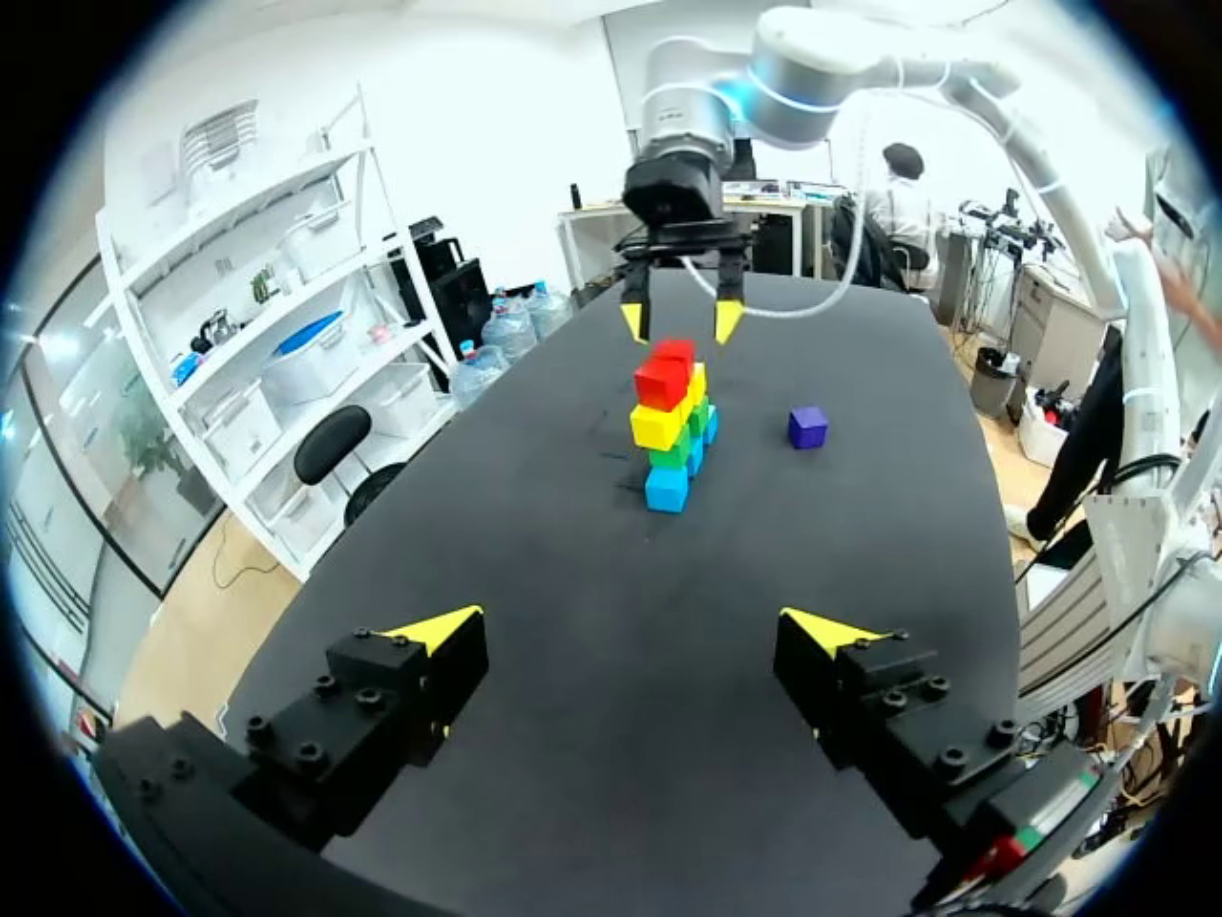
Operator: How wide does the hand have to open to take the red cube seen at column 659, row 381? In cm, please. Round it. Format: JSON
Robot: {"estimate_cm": 4}
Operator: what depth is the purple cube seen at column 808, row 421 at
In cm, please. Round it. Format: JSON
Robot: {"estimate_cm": 37}
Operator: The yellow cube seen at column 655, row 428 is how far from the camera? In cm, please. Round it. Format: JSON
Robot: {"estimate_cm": 31}
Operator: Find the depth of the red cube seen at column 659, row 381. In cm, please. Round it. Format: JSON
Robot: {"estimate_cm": 30}
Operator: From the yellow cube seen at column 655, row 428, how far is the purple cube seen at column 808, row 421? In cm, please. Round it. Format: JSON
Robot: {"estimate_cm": 17}
